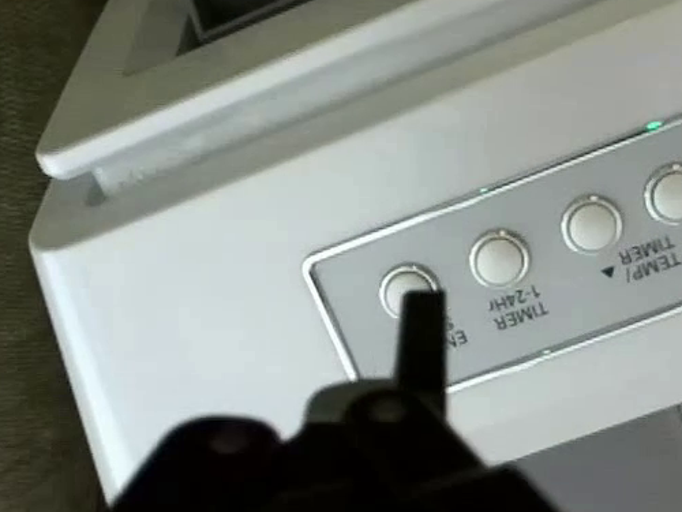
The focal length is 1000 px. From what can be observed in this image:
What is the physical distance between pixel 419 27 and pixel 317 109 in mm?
36

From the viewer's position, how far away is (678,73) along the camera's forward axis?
0.795ft

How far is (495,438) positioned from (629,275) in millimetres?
61

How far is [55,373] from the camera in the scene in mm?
509

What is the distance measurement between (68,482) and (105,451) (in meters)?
0.272

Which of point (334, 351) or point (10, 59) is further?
point (10, 59)

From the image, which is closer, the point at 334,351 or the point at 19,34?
the point at 334,351

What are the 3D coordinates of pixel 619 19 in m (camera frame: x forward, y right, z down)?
(0.242, 0.070, -0.059)

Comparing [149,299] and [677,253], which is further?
[149,299]

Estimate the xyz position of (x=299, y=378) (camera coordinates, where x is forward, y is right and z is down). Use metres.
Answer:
(0.284, -0.011, 0.034)

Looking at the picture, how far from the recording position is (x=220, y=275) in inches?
10.95

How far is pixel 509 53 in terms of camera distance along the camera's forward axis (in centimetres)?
25.3

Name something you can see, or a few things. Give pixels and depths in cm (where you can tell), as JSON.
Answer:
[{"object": "end button", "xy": [405, 280]}, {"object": "air conditioner", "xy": [523, 129], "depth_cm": 25.3}]

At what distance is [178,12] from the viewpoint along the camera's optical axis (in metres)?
0.336

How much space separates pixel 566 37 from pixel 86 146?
0.132 metres

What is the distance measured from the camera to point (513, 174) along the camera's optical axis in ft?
0.844

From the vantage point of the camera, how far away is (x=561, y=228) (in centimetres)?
26.0

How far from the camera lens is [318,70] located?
262 millimetres
